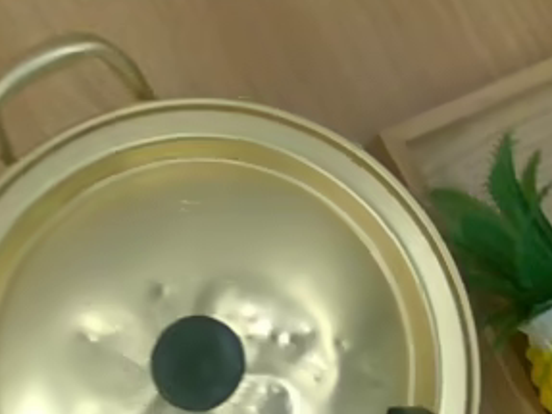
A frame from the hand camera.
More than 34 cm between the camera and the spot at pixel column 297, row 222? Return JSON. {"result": false}
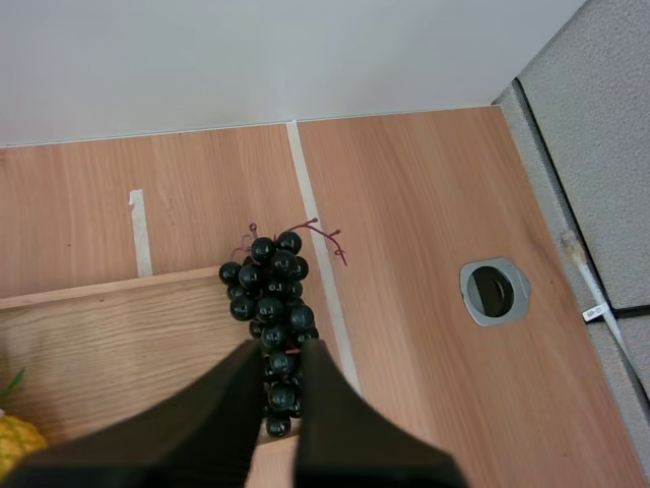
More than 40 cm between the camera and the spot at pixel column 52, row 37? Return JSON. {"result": false}
